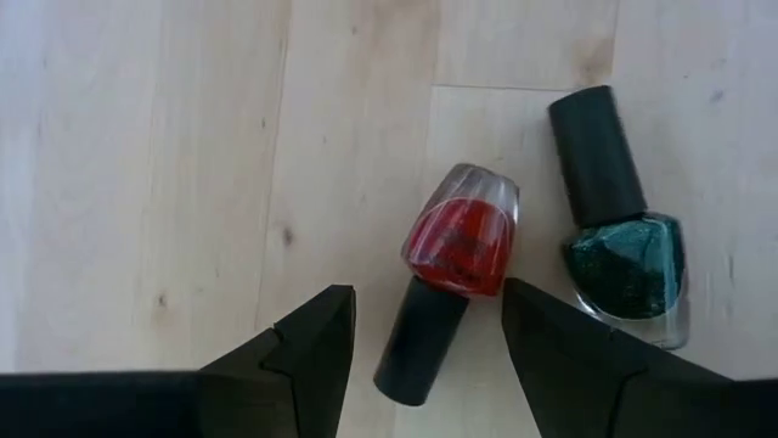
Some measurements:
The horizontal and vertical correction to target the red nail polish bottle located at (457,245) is 0.6 centimetres right and 1.8 centimetres up.
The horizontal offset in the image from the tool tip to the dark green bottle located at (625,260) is 4.3 centimetres right.
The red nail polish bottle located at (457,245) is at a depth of 9.4 centimetres.
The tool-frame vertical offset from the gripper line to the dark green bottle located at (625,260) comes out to 1.7 centimetres up.
